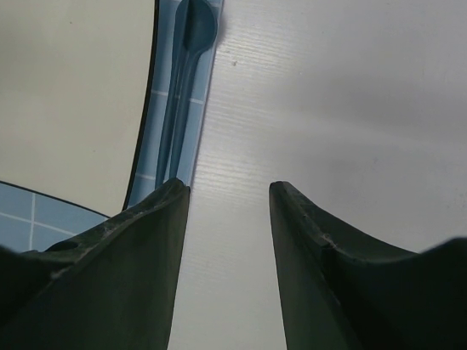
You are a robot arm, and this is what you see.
The distance separating the blue spoon near (200, 35) from the fingertips is 171 mm.
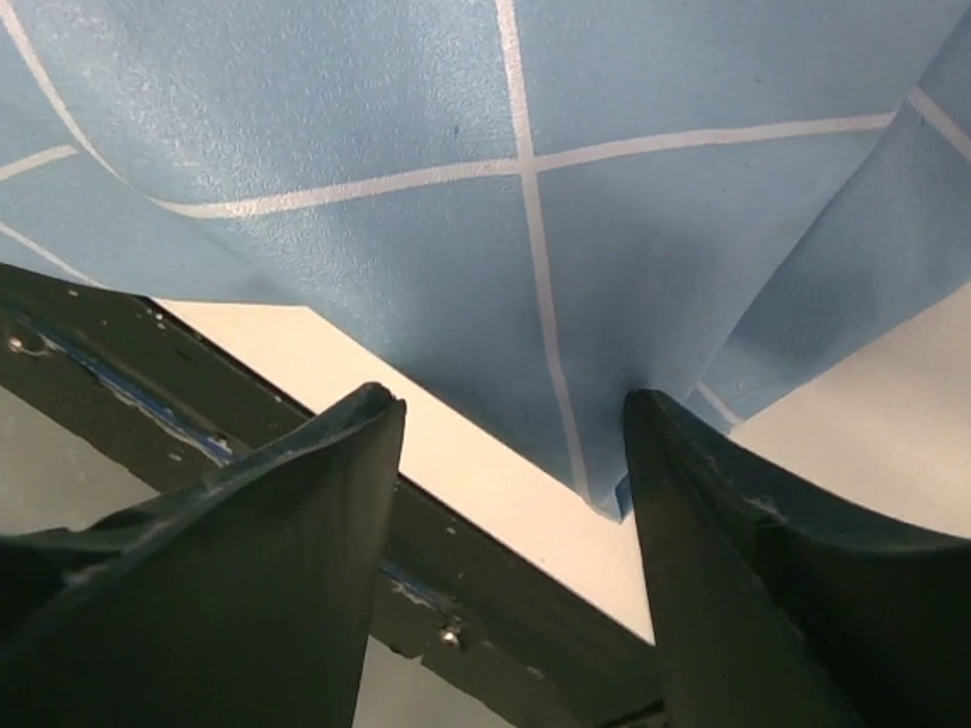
The distance separating the blue cloth near (573, 157) from the fingertips is 56 mm.
